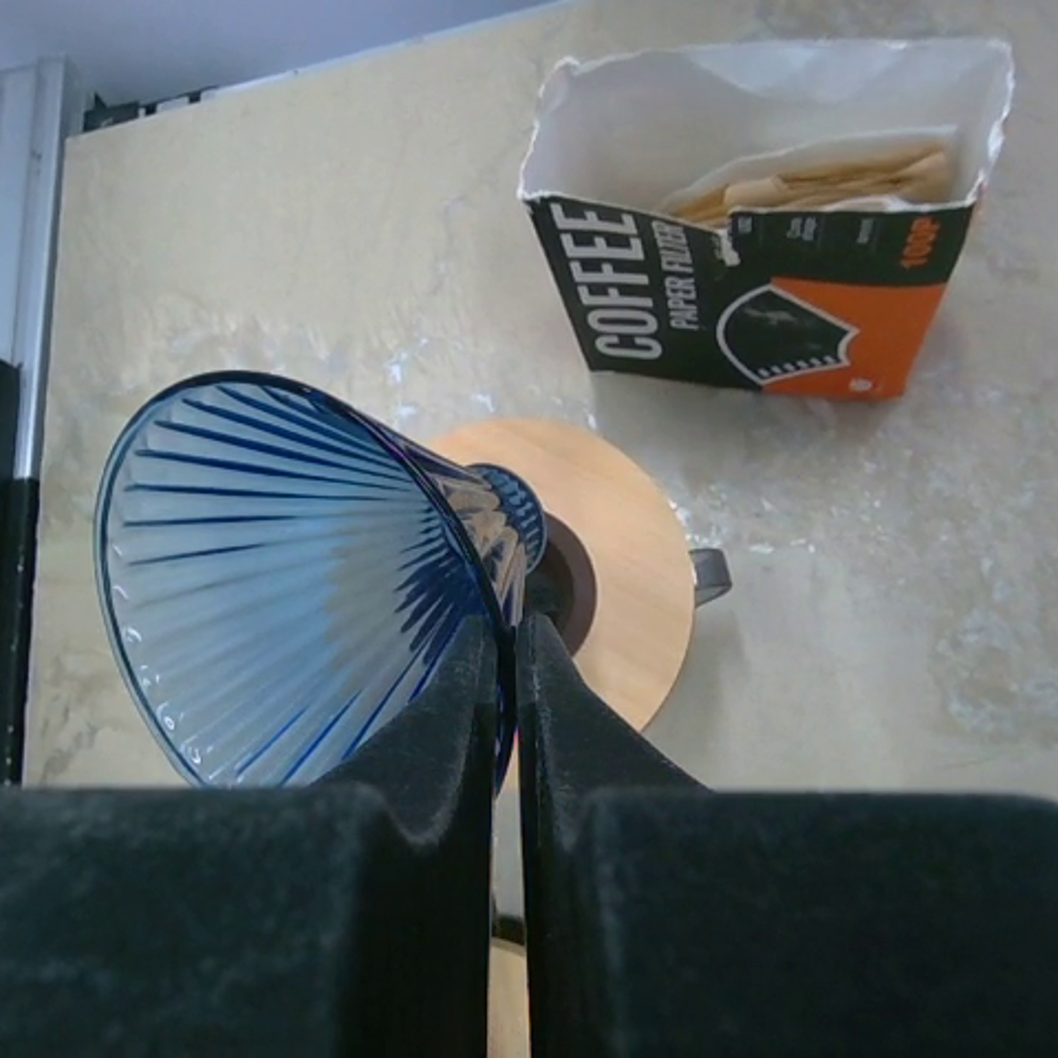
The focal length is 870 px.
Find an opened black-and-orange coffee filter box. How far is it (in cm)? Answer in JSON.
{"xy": [765, 309], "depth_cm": 30.7}
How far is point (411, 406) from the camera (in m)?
0.41
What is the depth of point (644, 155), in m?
0.30
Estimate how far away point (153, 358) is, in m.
0.45
